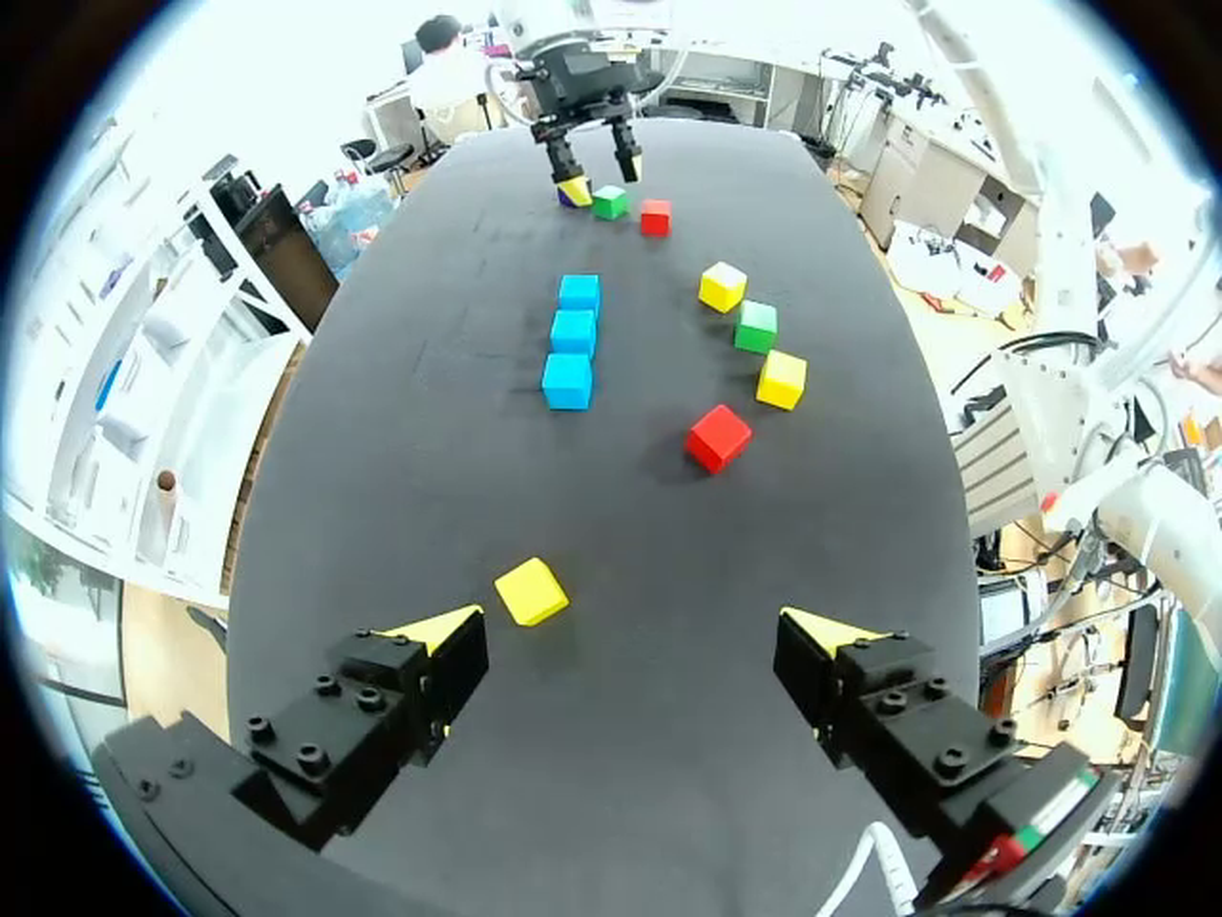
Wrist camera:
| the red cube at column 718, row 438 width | 40 mm. |
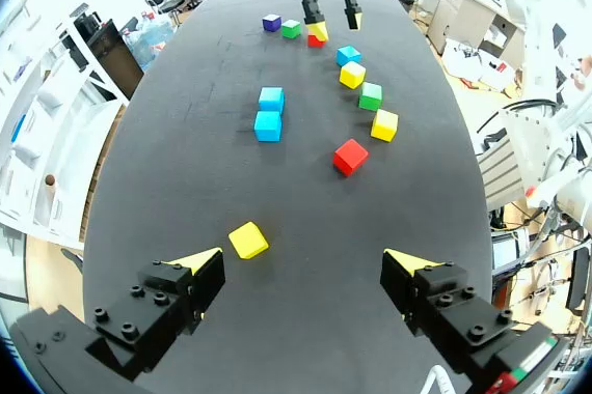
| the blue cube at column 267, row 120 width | 34 mm. |
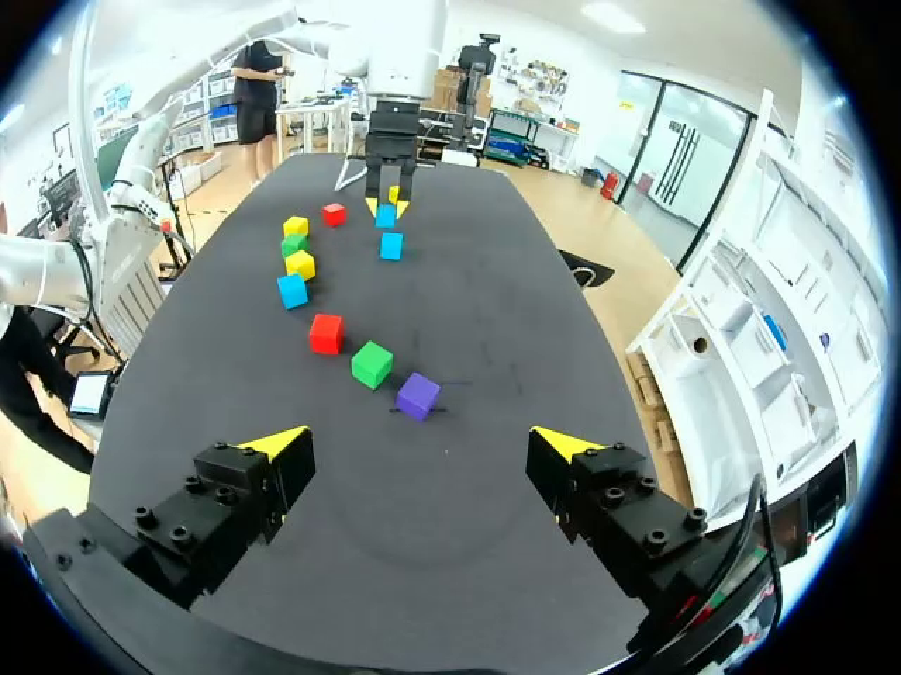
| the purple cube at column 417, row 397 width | 33 mm. |
